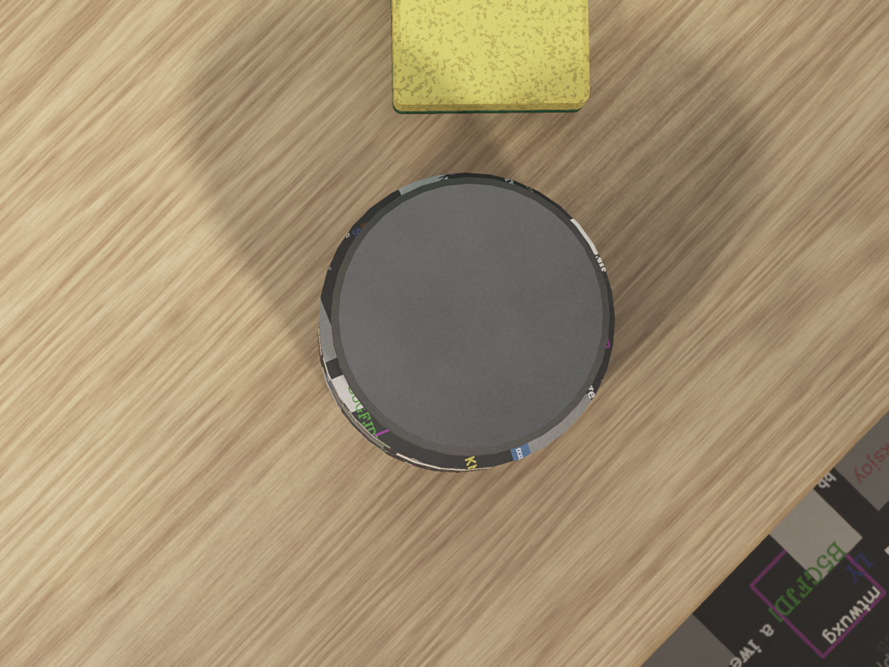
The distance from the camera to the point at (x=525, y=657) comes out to 92 centimeters.
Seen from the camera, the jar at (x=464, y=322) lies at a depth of 83 centimeters.
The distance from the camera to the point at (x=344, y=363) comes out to 83 centimeters.
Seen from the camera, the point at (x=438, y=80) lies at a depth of 91 centimeters.
